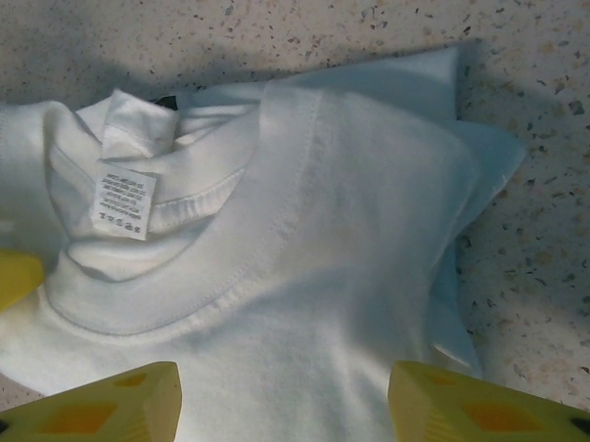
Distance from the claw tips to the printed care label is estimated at four inches.
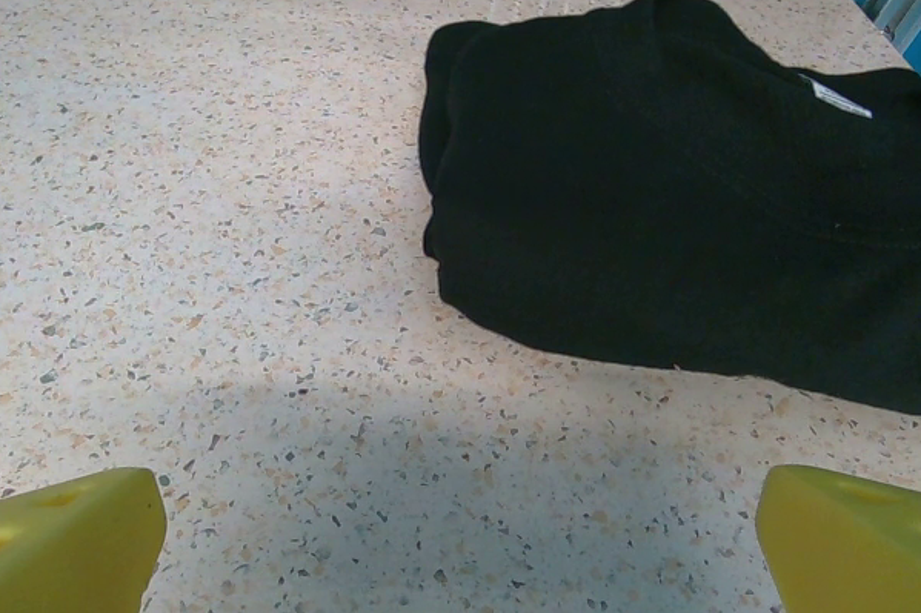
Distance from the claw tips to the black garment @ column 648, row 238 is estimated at four inches.
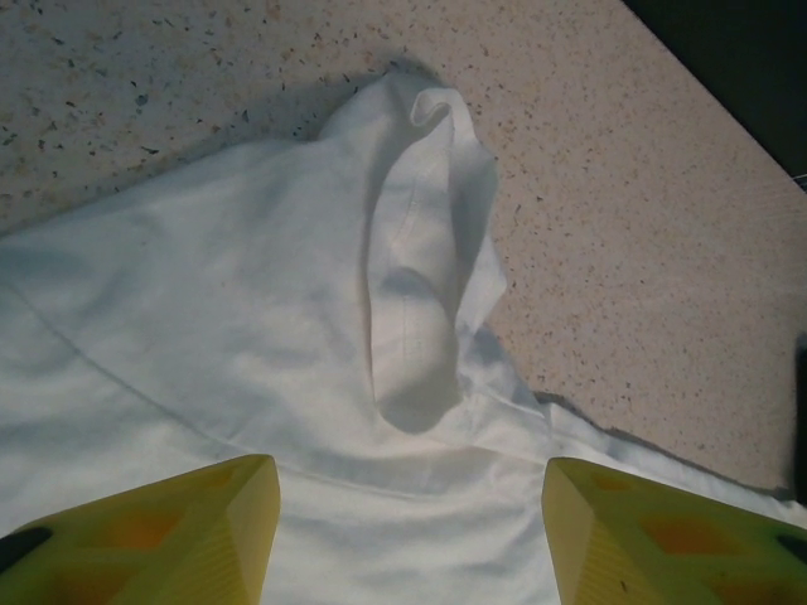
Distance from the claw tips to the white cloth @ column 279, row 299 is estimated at four inches.
